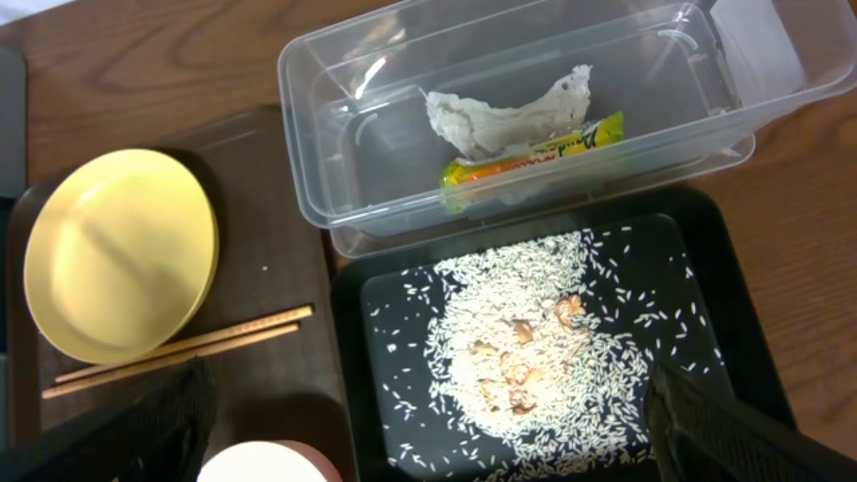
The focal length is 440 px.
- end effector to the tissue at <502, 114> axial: 0.273 m.
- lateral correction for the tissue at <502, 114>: Right.
